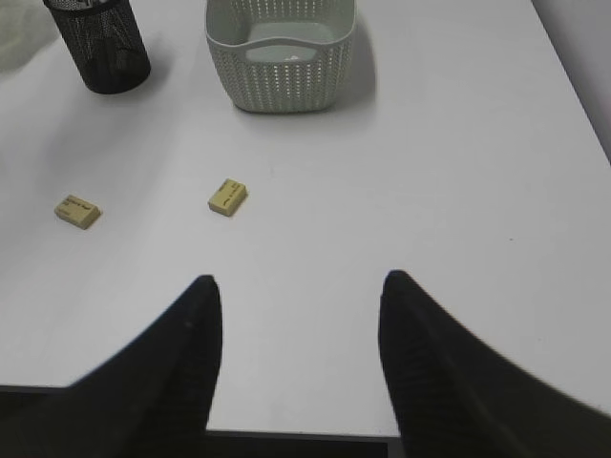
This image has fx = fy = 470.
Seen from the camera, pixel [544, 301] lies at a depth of 35 cm.
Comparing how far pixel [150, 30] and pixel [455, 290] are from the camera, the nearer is pixel [455, 290].
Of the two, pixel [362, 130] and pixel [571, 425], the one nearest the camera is pixel [571, 425].
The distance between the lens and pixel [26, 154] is 47 cm.
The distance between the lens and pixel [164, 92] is 52 cm.
